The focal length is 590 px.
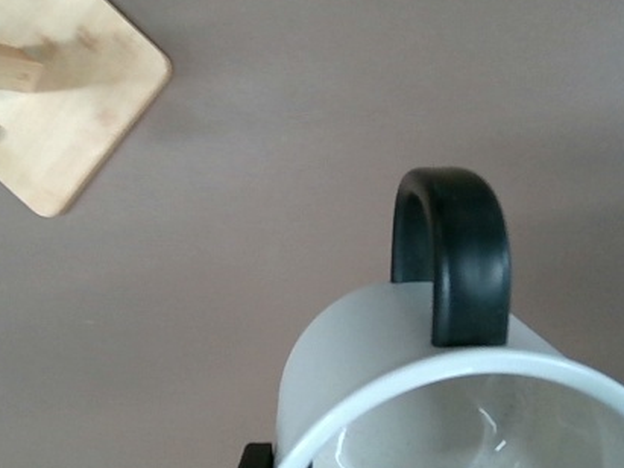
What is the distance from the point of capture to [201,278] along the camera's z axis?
469 mm

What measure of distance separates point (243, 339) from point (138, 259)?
10.6 centimetres

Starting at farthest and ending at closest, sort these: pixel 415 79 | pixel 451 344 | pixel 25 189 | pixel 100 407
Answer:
1. pixel 100 407
2. pixel 25 189
3. pixel 415 79
4. pixel 451 344

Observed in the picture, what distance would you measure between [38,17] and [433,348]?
17.06 inches

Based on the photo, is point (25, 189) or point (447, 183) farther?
point (25, 189)

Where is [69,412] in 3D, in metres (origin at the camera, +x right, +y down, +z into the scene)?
(-0.212, 0.156, 0.501)

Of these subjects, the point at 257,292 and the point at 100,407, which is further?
the point at 100,407

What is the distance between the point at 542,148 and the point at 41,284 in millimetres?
408

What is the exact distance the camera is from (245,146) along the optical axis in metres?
0.450

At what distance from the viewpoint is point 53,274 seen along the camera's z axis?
0.482 m

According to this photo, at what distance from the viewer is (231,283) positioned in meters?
0.468

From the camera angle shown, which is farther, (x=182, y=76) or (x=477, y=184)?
(x=182, y=76)

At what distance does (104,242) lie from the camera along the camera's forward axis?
0.473m

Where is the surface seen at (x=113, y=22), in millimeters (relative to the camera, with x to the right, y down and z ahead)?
(-144, -153, 436)

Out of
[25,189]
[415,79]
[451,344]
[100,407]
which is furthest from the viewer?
[100,407]

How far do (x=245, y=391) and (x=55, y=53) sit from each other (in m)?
0.298

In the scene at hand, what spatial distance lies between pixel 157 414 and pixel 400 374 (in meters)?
0.431

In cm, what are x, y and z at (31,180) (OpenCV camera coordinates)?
(-21.9, -4.1, 46.0)

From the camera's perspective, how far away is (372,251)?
17.80 inches

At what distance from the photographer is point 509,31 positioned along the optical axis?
16.45 inches

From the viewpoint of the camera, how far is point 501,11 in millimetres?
416

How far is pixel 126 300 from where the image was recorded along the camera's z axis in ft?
1.571

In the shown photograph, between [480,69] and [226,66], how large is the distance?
183 mm
